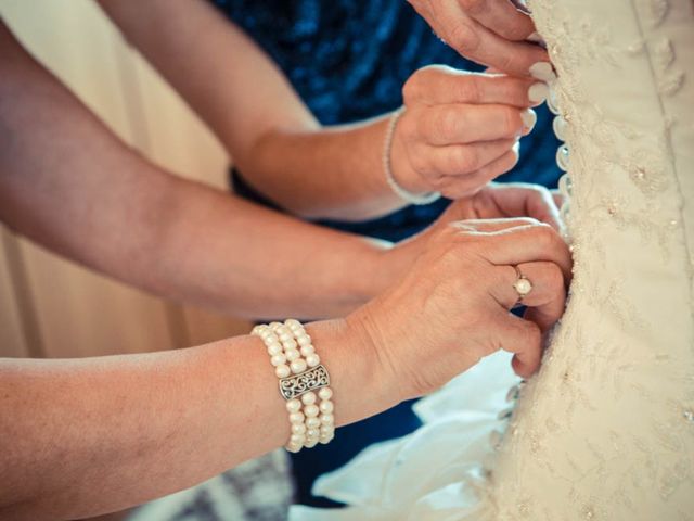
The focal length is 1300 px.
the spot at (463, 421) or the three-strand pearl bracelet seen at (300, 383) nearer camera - The three-strand pearl bracelet seen at (300, 383).
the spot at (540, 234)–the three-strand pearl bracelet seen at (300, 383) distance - 0.151 m.
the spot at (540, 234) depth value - 0.697 m.
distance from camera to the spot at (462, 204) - 0.832 m.
